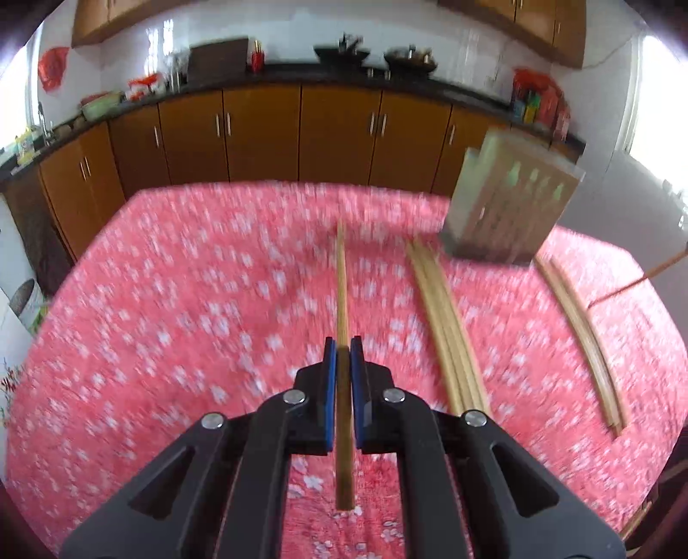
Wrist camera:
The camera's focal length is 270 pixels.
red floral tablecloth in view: Y
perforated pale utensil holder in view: Y
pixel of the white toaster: no white toaster in view
